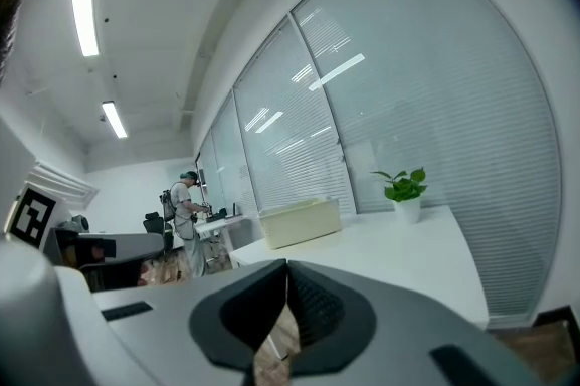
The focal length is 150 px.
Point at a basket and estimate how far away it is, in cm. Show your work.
Pixel: (301, 222)
Endpoints: (263, 232), (339, 212)
Size in pixels = √((339 - 263)² + (232 - 212)²) = 79 px
Real size ≈ 31.6 cm
Depth = focal length · real size / size in pixels = 150 · 31.6 / 79 = 60.0 cm
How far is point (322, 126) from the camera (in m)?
0.898
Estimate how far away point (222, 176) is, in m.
2.222
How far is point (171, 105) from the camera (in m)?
2.476
